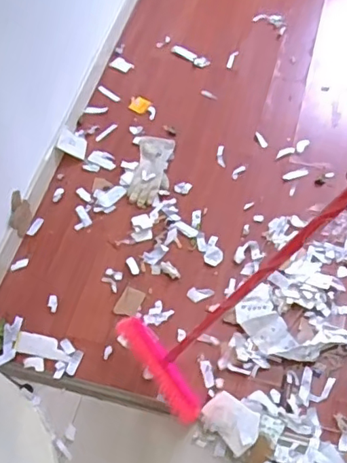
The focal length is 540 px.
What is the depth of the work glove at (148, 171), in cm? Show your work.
Edge pixels: (159, 137), (142, 208)
Real size: about 24.8 cm
Size in pixels = sqrt((159 - 142)^2 + (208 - 137)^2) = 73 px
Distance = focal length * real size / size in pixels = 540 * 24.8 / 73 = 183.5 cm
